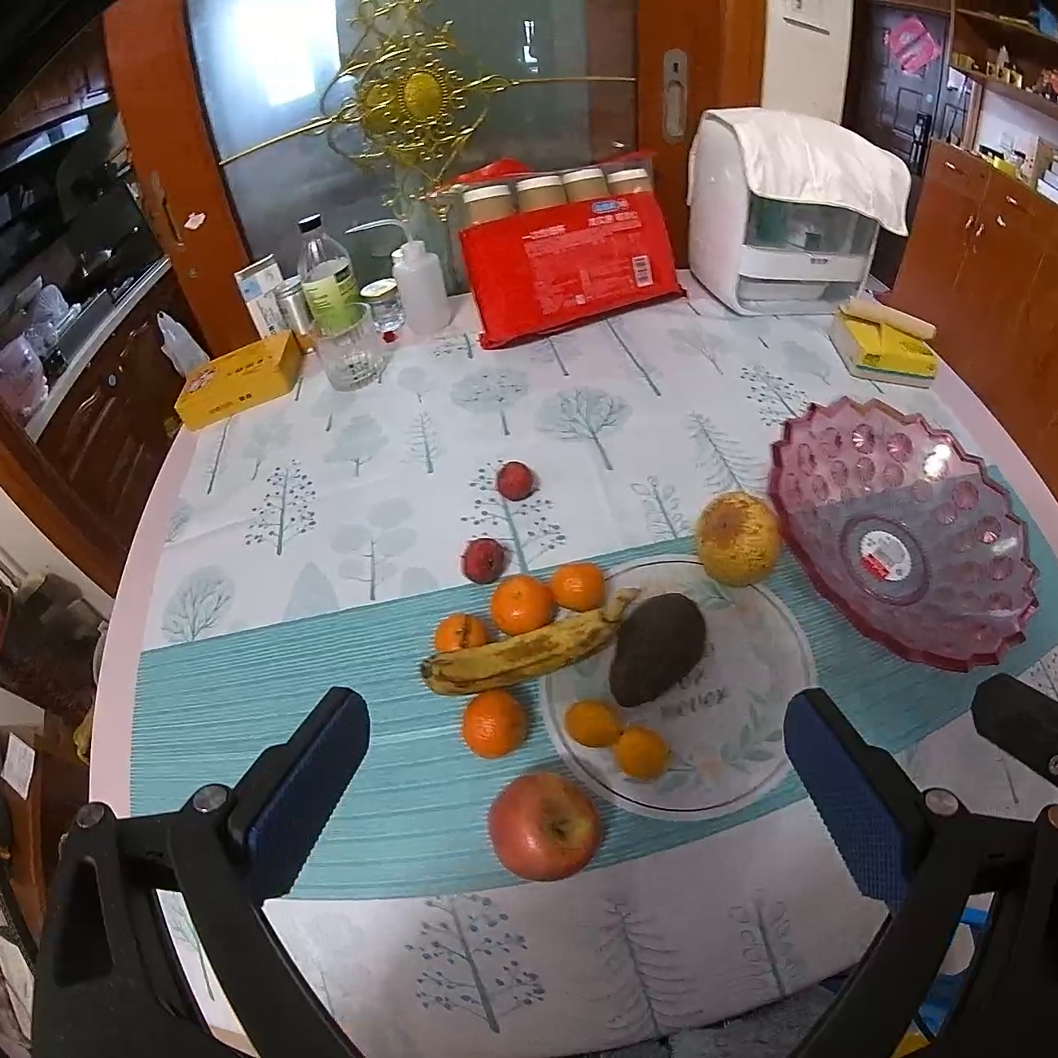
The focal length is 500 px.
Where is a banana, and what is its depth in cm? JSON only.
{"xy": [490, 666], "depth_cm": 30.9}
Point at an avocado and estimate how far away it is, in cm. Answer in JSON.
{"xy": [662, 637], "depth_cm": 31.0}
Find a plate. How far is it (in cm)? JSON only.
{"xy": [720, 721], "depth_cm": 32.4}
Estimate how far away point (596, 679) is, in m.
0.346
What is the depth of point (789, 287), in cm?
58.6
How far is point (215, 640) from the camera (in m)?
0.366
